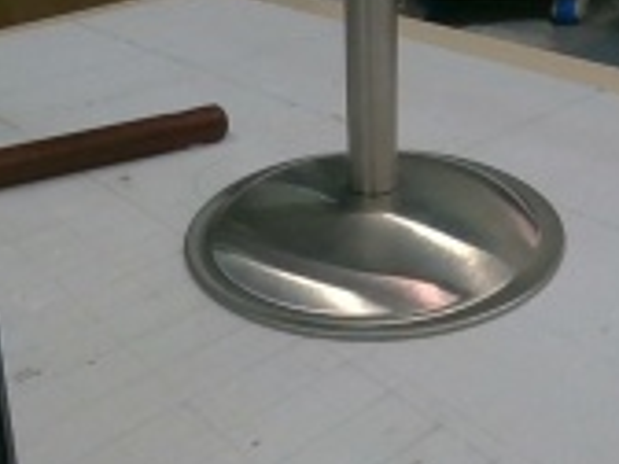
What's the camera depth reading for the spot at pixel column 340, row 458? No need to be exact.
In camera coordinates, the spot at pixel column 340, row 458 has a depth of 21 centimetres.
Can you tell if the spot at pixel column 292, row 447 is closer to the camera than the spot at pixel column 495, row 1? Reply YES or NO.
YES.
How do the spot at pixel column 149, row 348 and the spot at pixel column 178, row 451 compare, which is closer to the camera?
Measured from the camera, the closer of the spot at pixel column 149, row 348 and the spot at pixel column 178, row 451 is the spot at pixel column 178, row 451.
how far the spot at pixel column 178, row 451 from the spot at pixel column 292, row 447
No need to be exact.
The actual distance between the spot at pixel column 178, row 451 and the spot at pixel column 292, row 447 is close to 3 centimetres.
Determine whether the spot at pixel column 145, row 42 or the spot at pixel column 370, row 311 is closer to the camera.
When the spot at pixel column 145, row 42 and the spot at pixel column 370, row 311 are compared by distance to the camera, the closer is the spot at pixel column 370, row 311.
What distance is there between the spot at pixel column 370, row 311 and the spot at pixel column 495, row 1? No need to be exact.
The distance of the spot at pixel column 370, row 311 from the spot at pixel column 495, row 1 is about 305 centimetres.
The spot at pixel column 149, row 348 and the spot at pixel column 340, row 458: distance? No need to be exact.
Straight-line distance, the spot at pixel column 149, row 348 to the spot at pixel column 340, row 458: 8 centimetres.
